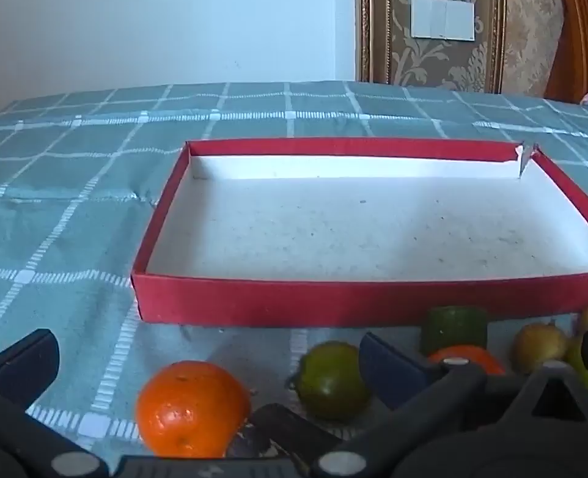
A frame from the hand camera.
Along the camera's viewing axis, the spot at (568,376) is 8.6 cm out.
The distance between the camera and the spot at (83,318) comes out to 23.2 cm.
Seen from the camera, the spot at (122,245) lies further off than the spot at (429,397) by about 21.0 cm.
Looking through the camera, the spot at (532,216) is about 34.0 cm away.
